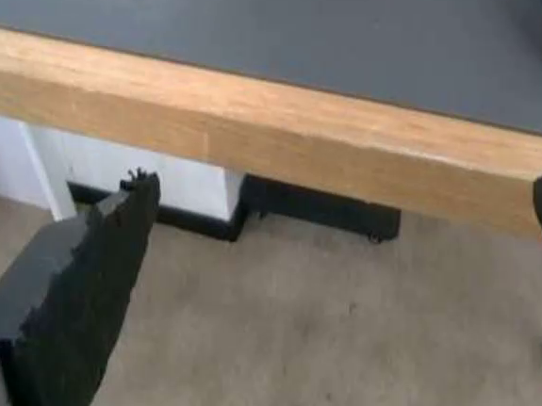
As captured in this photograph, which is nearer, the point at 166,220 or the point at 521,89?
the point at 521,89

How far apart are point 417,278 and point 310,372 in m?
0.353

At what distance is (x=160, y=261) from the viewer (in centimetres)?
126.7

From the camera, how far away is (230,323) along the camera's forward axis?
1138 millimetres

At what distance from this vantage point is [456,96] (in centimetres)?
20.4

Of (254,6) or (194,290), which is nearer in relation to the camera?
(254,6)

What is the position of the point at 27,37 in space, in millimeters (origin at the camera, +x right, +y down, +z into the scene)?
(-130, -67, 260)

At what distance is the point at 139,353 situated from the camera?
3.608 feet

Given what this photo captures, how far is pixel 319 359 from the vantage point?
1065 mm

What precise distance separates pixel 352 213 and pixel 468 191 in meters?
1.097

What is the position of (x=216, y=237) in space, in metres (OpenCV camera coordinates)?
(-0.147, 0.074, 1.303)

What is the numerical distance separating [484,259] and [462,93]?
1.133 metres

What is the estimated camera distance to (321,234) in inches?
50.88

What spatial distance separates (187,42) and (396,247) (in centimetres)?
108.8

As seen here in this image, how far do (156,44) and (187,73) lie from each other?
0.103 ft

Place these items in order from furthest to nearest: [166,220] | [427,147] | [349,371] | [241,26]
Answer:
[166,220], [349,371], [241,26], [427,147]

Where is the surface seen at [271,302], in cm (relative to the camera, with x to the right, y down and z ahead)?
(0.3, 18.9, 116.7)

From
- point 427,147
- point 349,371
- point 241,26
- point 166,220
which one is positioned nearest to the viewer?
point 427,147

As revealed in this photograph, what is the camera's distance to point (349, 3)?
27.5cm

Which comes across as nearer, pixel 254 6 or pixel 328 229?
pixel 254 6

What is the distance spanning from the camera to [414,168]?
0.183 metres

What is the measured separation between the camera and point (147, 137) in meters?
0.226

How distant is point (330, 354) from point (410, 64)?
0.907m
